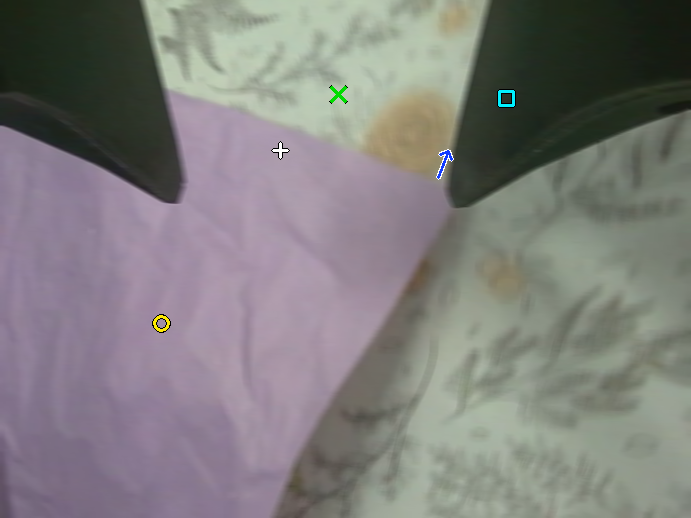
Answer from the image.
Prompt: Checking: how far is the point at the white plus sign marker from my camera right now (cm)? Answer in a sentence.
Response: It's about 22.5 centimetres away.

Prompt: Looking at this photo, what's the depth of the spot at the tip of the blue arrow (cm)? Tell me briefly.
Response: Looks like 18.7 centimetres.

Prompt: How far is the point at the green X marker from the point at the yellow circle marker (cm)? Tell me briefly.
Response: Close to 15.5 centimetres.

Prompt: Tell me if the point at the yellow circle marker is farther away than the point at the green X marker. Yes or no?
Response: Yes.

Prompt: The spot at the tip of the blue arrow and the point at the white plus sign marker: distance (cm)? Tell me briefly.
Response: 8.3 centimetres

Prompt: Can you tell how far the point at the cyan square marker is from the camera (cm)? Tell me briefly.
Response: Close to 10.8 centimetres.

